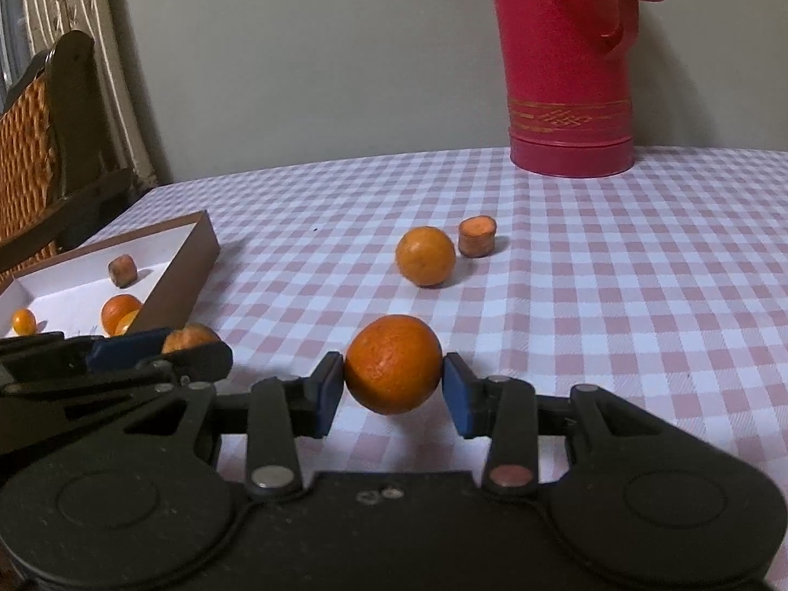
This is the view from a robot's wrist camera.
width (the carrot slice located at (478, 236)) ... 1 inch
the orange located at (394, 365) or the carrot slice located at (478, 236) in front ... the orange
